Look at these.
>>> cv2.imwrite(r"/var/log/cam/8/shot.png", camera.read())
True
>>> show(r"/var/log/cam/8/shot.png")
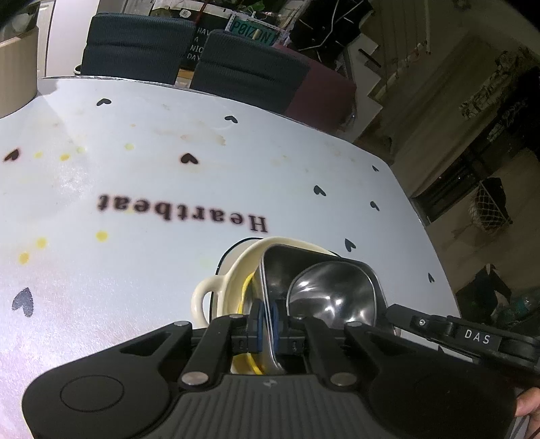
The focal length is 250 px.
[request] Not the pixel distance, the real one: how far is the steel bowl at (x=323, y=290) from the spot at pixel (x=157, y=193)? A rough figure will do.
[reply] 0.23 m.
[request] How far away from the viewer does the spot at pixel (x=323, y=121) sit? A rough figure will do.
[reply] 1.96 m.
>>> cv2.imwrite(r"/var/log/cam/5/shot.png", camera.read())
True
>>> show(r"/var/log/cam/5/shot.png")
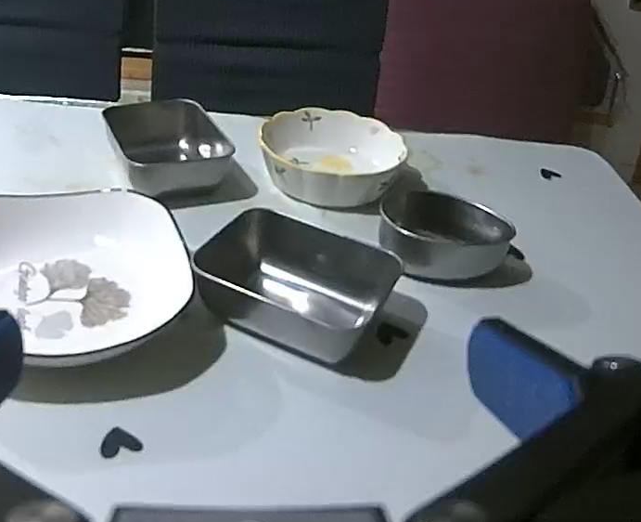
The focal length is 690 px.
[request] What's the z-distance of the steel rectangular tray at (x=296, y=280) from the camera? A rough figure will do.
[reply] 0.56 m.
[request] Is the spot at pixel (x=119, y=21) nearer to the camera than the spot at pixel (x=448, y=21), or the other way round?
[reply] The spot at pixel (x=119, y=21).
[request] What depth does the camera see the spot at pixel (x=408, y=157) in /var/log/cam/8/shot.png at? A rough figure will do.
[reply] 2.38 m.
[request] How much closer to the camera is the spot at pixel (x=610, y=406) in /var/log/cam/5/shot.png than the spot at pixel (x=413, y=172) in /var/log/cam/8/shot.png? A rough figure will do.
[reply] 2.26 m.
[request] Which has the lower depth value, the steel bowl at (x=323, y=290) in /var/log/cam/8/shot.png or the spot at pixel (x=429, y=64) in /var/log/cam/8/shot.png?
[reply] The steel bowl at (x=323, y=290) in /var/log/cam/8/shot.png.
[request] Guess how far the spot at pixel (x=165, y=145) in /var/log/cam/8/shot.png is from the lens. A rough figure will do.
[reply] 0.34 m.
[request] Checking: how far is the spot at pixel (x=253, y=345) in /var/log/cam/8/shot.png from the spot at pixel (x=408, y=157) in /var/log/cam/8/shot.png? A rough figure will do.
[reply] 2.95 m.
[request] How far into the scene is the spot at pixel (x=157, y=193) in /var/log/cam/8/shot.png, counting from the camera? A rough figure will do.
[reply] 0.29 m.
